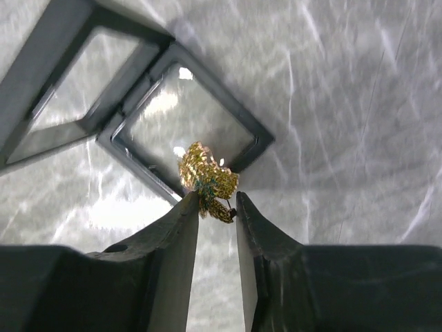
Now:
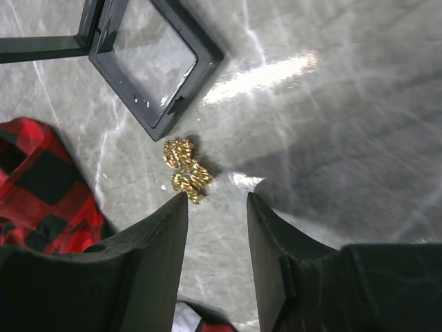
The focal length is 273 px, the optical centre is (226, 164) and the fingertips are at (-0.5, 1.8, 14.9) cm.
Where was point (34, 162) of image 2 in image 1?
out of view
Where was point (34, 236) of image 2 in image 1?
out of view
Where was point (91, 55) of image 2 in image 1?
[99, 137]
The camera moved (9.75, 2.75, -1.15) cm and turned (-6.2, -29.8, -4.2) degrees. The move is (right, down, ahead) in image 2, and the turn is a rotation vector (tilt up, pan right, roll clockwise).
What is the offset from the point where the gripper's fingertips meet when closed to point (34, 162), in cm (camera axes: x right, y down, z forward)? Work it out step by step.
In image 1: out of view, so can't triangulate
Depth by eye: about 23.9 cm
Right of the camera: about -17.1 cm
Down from the camera: about -0.1 cm
Offset = (right, down, depth) - fingertips = (-17.1, -0.1, 23.9) - (-0.5, 1.8, 14.9) = (-16.6, -1.9, 9.0) cm
Between the fingers? no
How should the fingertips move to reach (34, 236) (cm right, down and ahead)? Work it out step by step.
In image 1: out of view, so can't triangulate
Depth by eye: about 26.4 cm
Right of the camera: about -18.9 cm
Down from the camera: about 7.0 cm
Offset = (right, down, depth) - fingertips = (-18.9, 7.0, 26.4) - (-0.5, 1.8, 14.9) = (-18.4, 5.2, 11.5) cm
Between the fingers? no
